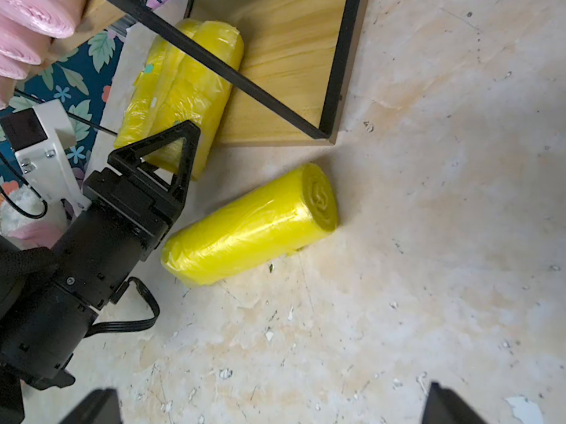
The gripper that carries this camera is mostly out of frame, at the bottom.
The yellow roll located at x=286, y=215 is located 15.8 cm from the end effector's fingertips.
